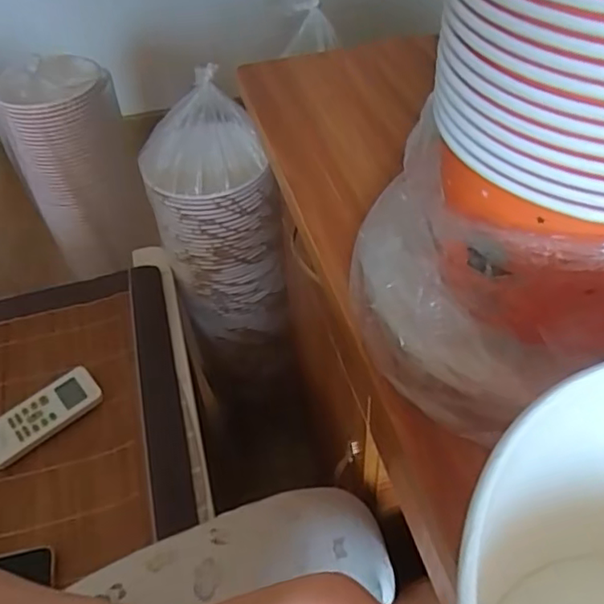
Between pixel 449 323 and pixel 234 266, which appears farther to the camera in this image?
pixel 234 266

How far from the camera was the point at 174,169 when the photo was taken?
774 millimetres

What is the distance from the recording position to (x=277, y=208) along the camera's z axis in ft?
2.741

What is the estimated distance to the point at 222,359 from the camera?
3.287 feet

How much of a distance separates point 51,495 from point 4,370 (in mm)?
185

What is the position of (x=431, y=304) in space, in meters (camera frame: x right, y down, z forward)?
(0.070, 0.000, 0.325)

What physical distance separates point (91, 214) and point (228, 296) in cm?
38.6

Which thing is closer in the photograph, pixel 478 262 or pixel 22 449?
pixel 478 262

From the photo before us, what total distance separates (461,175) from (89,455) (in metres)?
0.575

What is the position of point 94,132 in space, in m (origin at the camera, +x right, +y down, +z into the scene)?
(-0.334, -0.276, 0.966)

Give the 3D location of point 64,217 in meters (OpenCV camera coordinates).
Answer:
(-0.420, -0.155, 1.082)

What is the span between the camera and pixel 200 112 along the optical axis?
731 millimetres

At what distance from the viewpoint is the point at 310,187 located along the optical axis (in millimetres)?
492

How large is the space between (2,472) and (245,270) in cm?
36.4

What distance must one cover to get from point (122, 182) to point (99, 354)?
385 millimetres

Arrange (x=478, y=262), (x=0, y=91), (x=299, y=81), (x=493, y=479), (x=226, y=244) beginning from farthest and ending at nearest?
(x=0, y=91) > (x=226, y=244) > (x=299, y=81) > (x=478, y=262) > (x=493, y=479)

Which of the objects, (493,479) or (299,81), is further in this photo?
(299,81)

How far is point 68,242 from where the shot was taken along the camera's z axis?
1.143m

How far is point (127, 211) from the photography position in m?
1.096

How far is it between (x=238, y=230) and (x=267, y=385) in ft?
1.193

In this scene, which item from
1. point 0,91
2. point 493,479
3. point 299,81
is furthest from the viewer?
point 0,91

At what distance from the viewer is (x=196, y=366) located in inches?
43.50

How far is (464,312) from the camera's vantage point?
320 millimetres
